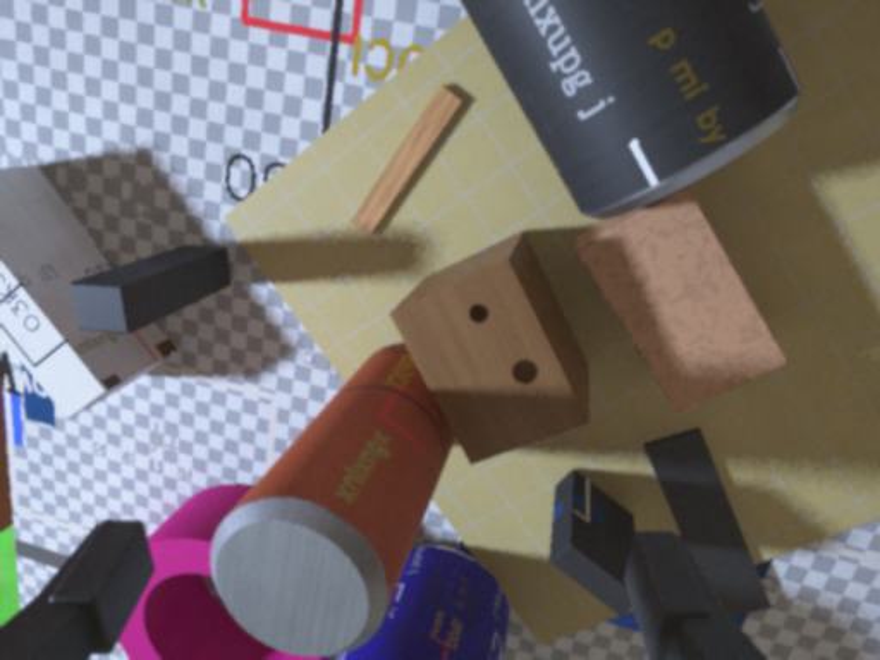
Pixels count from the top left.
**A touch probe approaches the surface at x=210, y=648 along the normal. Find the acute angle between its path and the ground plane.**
0 deg.

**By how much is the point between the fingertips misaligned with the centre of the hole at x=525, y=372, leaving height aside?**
2.1 cm.

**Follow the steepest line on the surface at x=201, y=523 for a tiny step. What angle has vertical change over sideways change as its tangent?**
90 deg.

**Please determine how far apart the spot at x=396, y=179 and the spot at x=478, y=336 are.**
8.3 cm.

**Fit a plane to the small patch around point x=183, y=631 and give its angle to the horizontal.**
90 deg.

